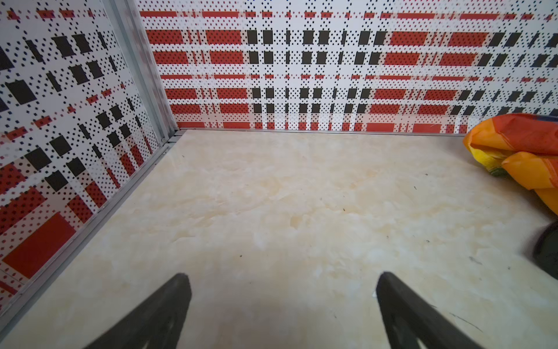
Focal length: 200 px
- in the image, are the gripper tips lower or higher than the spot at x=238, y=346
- higher
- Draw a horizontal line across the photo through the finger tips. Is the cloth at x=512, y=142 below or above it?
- above
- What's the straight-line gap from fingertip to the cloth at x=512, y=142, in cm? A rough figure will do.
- ~42 cm
